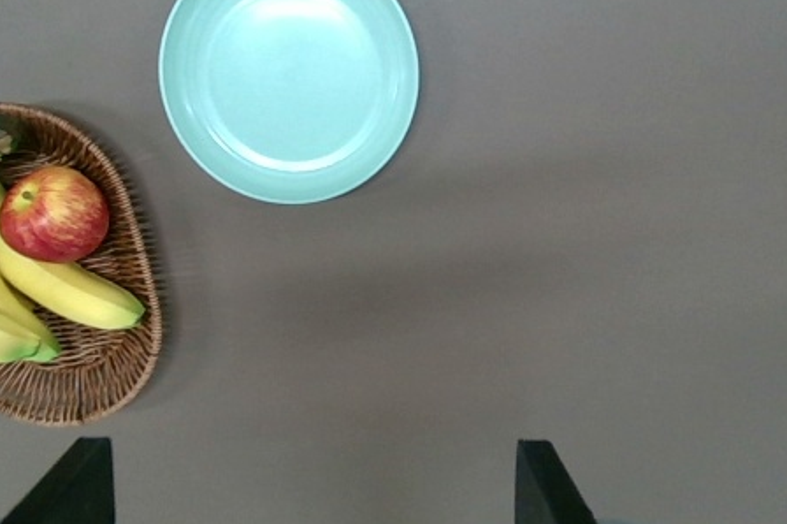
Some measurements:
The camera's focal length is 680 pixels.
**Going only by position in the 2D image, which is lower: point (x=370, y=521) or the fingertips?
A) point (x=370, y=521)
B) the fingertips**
A

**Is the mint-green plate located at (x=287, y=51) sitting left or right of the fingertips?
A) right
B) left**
B

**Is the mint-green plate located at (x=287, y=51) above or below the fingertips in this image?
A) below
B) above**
B

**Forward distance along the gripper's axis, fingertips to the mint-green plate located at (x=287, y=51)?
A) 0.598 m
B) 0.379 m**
B

